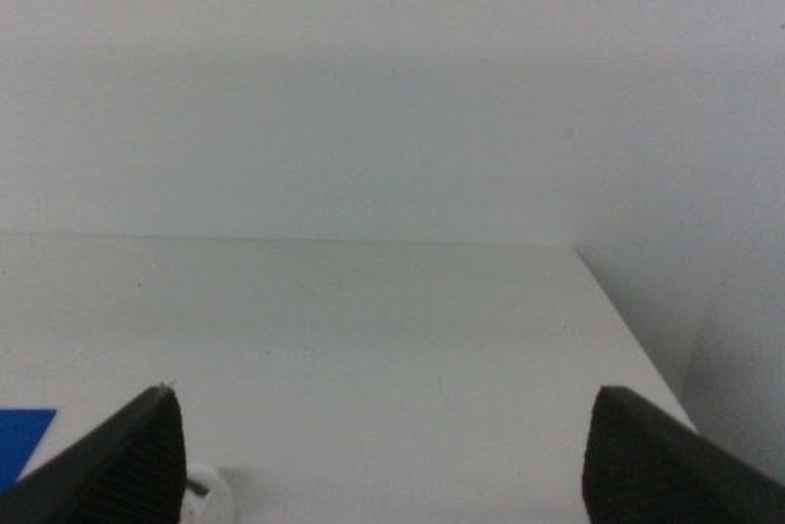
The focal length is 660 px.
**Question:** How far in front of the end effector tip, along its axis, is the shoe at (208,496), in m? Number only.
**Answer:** 0.174

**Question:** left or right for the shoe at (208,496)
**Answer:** left

